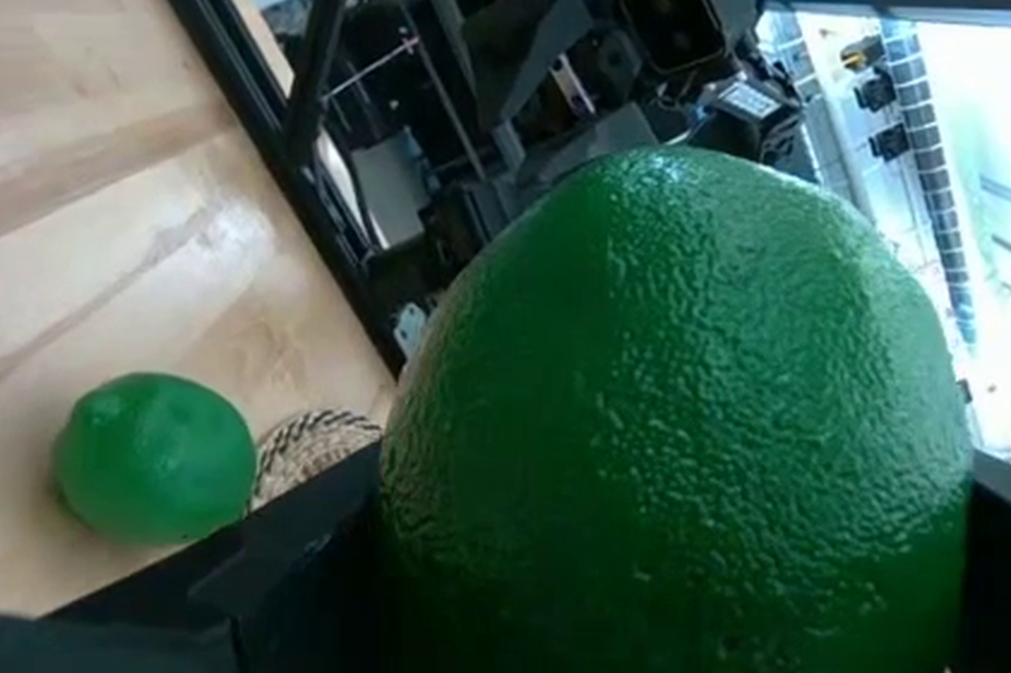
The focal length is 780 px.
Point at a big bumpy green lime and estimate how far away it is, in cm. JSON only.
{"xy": [673, 450], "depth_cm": 6.9}
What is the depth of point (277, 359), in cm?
50.9
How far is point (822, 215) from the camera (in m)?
0.083
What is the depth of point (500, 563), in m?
0.070
